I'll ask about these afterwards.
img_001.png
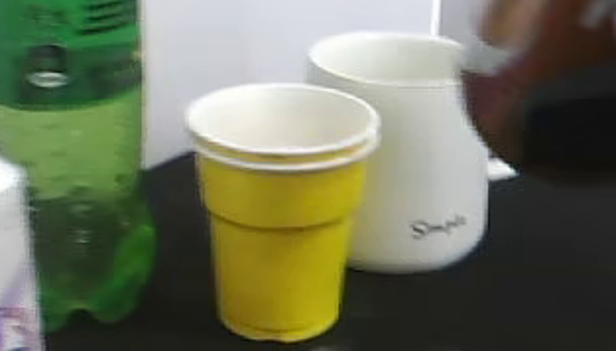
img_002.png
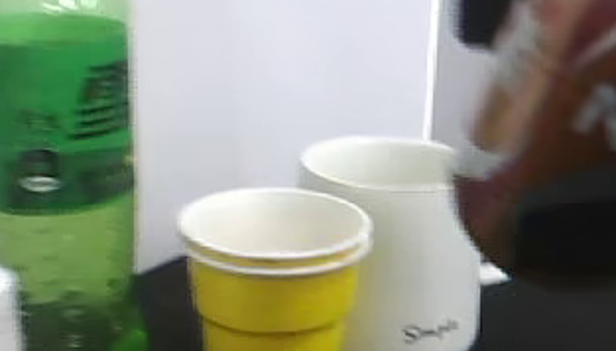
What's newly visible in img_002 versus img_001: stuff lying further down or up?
Up.
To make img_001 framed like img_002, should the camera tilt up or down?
Up.
